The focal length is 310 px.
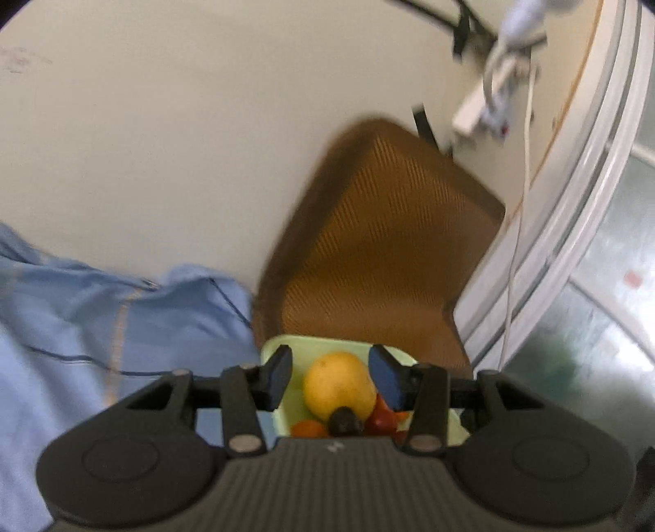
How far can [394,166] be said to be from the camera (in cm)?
30.2

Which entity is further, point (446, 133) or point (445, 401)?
point (446, 133)

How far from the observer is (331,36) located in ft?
0.718

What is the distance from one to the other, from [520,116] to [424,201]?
0.821 feet

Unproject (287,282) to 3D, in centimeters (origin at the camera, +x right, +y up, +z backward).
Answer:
(-5.6, 0.0, -35.0)

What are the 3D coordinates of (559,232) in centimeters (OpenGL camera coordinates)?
(40.6, 9.1, -44.0)

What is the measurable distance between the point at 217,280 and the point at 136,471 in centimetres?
29.2

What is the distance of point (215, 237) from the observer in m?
0.299

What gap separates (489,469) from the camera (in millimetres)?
46

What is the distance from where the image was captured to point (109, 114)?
0.180m

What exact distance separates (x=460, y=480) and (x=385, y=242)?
1.081 ft

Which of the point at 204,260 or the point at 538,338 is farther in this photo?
the point at 538,338

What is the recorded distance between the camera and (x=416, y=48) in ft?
0.830

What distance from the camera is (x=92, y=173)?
0.202m

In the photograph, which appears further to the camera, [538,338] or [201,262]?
[538,338]

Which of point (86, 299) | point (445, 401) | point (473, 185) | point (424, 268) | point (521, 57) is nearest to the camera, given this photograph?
point (445, 401)

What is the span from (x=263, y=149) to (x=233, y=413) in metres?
0.255

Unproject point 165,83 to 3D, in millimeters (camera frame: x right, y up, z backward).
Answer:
(-146, 171, -189)

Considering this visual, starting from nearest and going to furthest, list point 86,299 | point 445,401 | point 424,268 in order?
point 445,401 < point 86,299 < point 424,268

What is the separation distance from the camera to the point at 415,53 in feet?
0.841

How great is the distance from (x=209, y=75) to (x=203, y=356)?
0.833ft

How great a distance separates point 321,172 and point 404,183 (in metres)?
0.097

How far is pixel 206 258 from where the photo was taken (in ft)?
1.009
